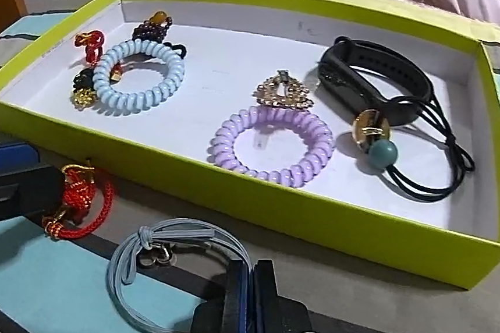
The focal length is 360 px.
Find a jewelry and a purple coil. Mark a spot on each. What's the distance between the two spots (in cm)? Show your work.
Jewelry: pixel (114, 99), depth: about 18.2 cm
Purple coil: pixel (308, 126), depth: about 16.4 cm
Gap across the image: about 10.2 cm
Depth gap = 18.2 - 16.4 = 1.8 cm
Distance = sqrt(gap across the image^2 + depth gap^2) = sqrt(10.2^2 + 1.8^2) = 10.4 cm
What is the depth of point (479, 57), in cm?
17.0
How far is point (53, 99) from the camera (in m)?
0.204
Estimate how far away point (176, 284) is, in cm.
12.7
